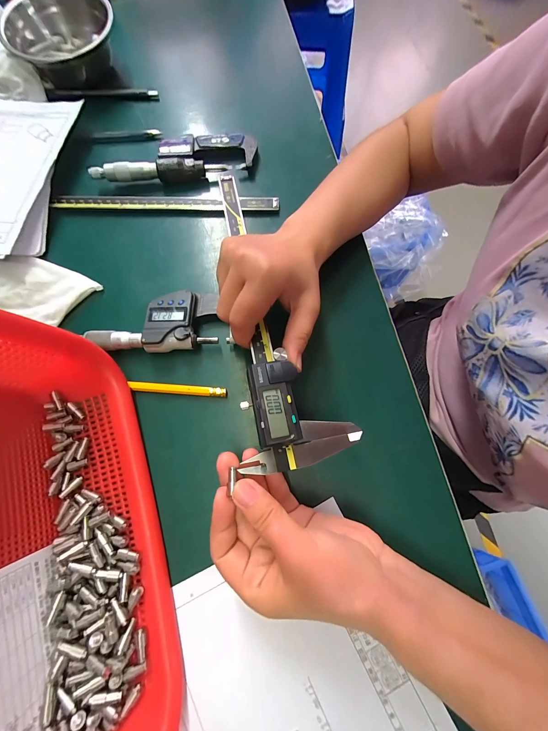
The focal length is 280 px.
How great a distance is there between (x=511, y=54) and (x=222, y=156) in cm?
25.7

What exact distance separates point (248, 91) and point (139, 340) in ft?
2.078

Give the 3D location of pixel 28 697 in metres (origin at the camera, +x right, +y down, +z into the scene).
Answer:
(-0.149, 0.200, 0.164)

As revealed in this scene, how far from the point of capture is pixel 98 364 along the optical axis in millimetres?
230

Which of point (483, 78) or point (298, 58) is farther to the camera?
point (298, 58)

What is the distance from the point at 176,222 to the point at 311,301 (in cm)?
19.3

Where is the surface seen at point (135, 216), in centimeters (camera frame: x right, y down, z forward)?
(-15.2, -16.1, 30.3)

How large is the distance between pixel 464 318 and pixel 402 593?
0.210m

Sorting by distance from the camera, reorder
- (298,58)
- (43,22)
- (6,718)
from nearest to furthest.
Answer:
(6,718) < (43,22) < (298,58)

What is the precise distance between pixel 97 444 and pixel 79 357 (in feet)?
0.247

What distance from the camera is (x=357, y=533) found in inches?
7.13

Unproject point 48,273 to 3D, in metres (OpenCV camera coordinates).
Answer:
(-0.230, -0.092, 0.280)

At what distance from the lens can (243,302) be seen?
0.194 meters

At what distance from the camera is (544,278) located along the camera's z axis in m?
0.182

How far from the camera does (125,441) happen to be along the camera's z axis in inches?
9.17

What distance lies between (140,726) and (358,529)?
0.184 m

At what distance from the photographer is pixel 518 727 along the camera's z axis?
144 millimetres

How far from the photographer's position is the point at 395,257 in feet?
2.130

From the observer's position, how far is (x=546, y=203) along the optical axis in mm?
179

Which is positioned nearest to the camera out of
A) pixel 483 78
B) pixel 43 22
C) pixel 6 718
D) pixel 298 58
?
pixel 6 718

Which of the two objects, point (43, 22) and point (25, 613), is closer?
point (25, 613)

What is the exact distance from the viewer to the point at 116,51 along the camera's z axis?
14.18 inches

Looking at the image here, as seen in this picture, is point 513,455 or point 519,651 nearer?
point 519,651
